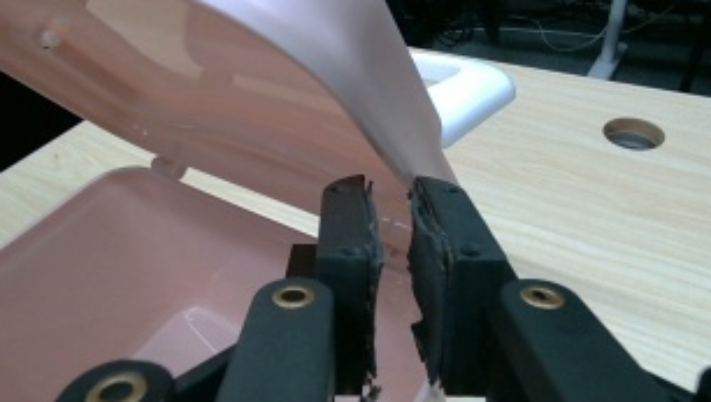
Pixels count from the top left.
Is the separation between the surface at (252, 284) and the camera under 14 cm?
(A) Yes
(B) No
B
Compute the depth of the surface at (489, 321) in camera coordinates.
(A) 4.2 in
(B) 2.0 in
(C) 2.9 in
C
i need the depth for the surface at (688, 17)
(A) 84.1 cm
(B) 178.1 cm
B
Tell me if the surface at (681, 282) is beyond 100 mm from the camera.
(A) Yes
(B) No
A
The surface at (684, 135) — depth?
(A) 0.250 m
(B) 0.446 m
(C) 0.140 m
B
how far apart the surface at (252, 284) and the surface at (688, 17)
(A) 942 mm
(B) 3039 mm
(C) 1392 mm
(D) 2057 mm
D
